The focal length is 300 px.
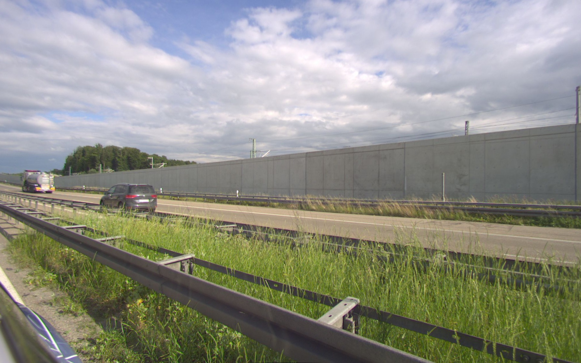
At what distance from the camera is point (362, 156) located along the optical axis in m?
26.6

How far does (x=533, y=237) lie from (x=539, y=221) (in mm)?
5517

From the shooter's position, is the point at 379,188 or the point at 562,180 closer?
the point at 562,180

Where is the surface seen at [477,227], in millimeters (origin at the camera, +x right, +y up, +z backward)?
(7872, -1882, -12402)

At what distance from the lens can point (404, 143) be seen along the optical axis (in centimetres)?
2417

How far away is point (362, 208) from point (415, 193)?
620 cm

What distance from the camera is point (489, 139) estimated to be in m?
20.3

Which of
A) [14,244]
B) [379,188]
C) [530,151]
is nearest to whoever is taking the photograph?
[14,244]

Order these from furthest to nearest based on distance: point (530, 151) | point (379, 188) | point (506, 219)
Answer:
point (379, 188) → point (530, 151) → point (506, 219)

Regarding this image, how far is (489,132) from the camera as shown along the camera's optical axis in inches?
803

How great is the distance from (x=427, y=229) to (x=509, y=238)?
8.73 feet

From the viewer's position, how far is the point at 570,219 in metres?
13.1

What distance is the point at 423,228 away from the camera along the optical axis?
11936 millimetres

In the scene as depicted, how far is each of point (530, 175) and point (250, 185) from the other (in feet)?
85.7

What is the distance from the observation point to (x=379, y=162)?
2551cm

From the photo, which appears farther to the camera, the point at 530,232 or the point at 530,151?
the point at 530,151

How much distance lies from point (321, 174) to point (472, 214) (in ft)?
49.7

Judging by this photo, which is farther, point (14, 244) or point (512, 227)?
point (512, 227)

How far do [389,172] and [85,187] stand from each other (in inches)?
2794

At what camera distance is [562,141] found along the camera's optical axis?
58.8 ft

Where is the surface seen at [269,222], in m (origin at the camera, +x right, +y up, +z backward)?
(-0.72, -1.82, -13.49)

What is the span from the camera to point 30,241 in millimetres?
6589

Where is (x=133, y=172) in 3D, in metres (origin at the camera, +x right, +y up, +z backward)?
(-28.54, 1.45, -56.53)
